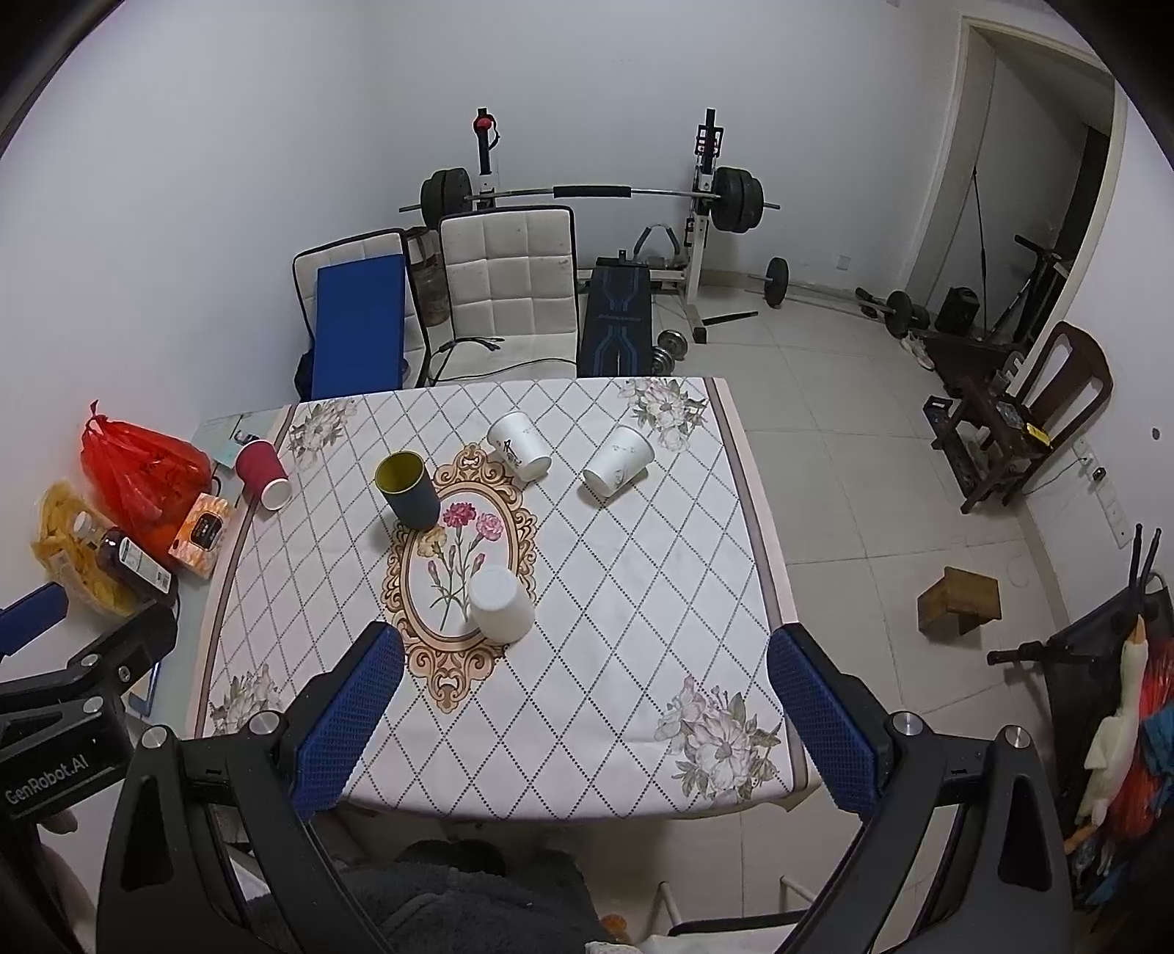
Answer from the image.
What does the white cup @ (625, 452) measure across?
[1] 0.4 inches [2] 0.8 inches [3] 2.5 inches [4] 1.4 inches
3
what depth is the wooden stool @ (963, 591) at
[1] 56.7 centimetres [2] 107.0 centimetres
2
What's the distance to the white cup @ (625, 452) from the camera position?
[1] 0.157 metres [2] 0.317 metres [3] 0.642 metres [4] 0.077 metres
3
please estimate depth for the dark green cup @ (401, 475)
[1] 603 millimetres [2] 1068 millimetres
1
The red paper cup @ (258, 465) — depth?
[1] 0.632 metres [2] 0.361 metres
1
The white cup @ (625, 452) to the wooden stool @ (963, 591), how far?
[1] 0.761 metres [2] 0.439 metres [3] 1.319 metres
3
